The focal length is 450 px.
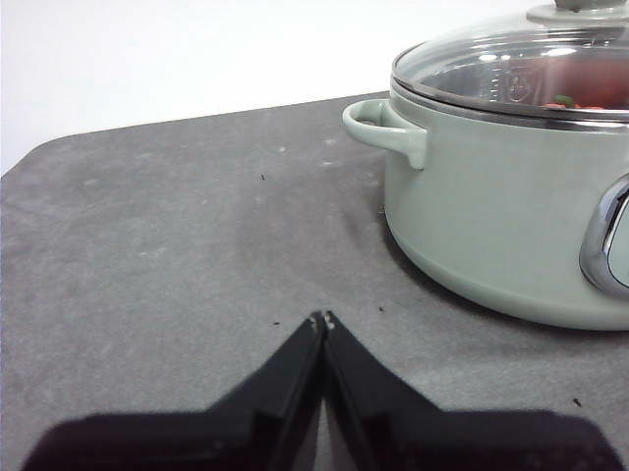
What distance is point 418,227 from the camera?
0.295 m

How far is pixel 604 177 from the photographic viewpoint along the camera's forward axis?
8.12 inches

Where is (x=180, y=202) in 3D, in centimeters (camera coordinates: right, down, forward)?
(-15.3, -3.6, 48.5)

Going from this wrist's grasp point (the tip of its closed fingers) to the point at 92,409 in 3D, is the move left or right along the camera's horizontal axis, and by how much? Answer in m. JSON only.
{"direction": "left", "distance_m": 0.134}

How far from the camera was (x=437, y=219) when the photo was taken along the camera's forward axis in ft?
0.902

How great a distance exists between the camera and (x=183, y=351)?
0.971 ft

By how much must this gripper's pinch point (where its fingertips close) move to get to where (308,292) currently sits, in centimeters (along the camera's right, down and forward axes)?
(-1.0, 1.6, 20.3)

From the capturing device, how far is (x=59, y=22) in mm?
659

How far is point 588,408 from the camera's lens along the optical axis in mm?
233

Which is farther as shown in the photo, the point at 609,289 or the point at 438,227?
the point at 438,227

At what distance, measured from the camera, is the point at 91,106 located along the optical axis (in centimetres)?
72.3

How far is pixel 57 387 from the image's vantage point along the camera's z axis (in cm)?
28.1

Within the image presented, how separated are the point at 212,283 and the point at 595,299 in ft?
0.854

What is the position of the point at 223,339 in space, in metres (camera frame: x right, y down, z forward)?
(-0.066, 0.070, 0.302)

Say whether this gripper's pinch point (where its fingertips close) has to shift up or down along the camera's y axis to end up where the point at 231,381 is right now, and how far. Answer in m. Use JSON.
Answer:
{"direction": "down", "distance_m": 0.062}

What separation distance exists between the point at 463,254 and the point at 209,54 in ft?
1.967

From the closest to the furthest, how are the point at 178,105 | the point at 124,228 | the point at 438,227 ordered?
the point at 438,227
the point at 124,228
the point at 178,105

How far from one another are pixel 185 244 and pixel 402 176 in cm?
21.9

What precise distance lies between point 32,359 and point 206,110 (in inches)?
21.48

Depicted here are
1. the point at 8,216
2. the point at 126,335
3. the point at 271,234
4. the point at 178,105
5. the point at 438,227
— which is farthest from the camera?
the point at 178,105

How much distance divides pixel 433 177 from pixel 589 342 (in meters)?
0.136

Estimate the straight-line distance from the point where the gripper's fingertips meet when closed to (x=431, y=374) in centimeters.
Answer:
15.4

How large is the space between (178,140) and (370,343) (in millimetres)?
493

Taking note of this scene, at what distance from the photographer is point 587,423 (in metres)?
0.057

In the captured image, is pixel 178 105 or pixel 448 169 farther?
pixel 178 105

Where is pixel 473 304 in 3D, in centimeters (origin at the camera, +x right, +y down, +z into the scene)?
(10.3, 4.7, 30.4)

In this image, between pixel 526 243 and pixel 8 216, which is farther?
pixel 8 216
